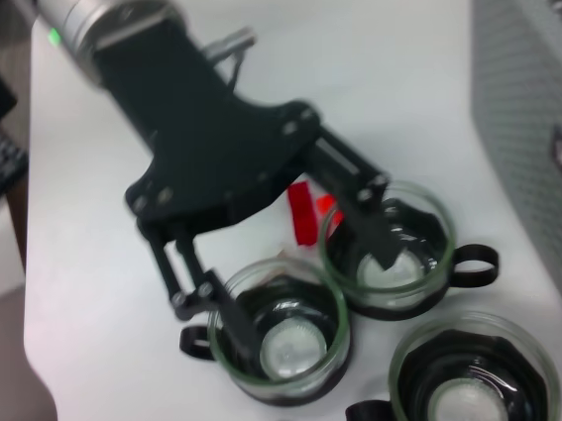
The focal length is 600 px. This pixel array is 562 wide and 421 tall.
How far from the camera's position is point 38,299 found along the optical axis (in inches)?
16.40

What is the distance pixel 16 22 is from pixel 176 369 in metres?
1.854

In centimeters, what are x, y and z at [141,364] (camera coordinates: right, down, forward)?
(-8.6, 9.5, 37.1)

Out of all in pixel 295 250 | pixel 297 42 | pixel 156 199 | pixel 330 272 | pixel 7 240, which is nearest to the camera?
pixel 156 199

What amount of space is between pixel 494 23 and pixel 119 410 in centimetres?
29.2

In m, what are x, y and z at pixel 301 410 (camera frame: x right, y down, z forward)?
(0.011, 0.111, 0.333)

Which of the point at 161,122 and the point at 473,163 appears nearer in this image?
the point at 161,122

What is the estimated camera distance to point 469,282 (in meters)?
0.344

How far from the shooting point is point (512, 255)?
0.357 m

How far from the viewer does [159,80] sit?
0.940 ft

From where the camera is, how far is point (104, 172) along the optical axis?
47.1 centimetres

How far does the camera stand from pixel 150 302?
1.297ft

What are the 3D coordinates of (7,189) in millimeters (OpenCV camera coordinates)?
(-344, -26, 757)

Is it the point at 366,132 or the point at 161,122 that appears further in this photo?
the point at 366,132

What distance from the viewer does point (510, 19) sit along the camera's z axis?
0.257m

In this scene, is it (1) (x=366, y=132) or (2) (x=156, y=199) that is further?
(1) (x=366, y=132)

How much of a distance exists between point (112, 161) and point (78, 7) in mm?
199

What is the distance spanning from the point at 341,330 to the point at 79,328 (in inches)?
7.40

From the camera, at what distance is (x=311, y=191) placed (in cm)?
41.3

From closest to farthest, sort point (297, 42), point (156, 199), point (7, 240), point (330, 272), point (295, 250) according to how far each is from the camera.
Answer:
point (156, 199) → point (330, 272) → point (295, 250) → point (297, 42) → point (7, 240)

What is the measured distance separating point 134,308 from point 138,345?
0.088 ft

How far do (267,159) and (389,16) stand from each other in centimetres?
29.9

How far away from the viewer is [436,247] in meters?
0.351
